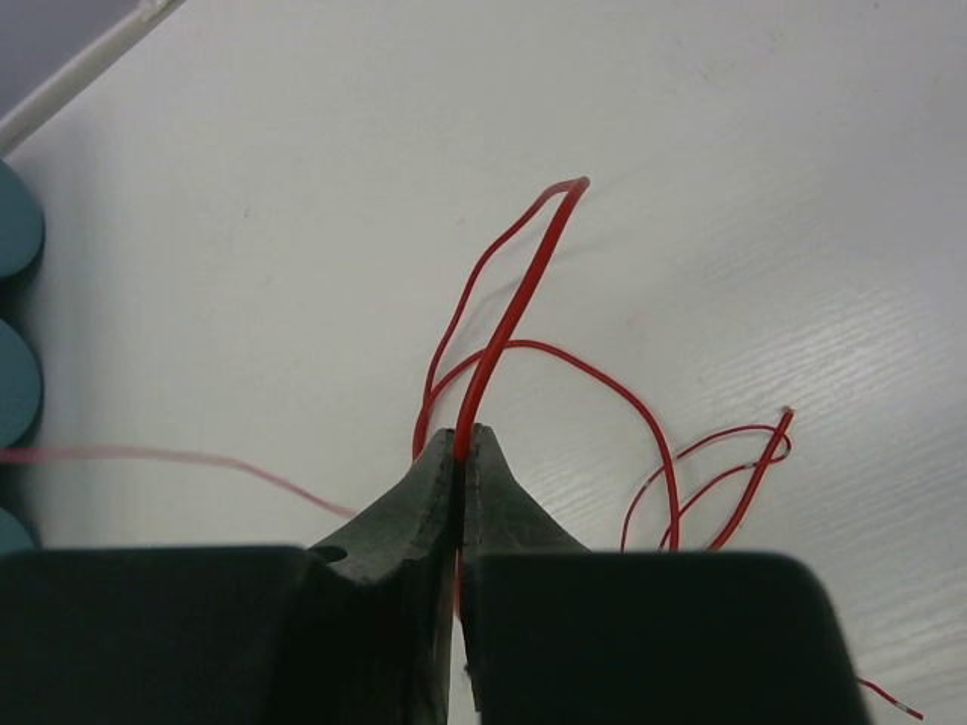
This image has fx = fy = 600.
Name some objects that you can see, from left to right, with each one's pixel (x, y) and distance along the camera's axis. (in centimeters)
teal round object: [14, 538]; 34.4 cm
teal round object: [20, 373]; 37.4 cm
teal round object: [21, 218]; 40.6 cm

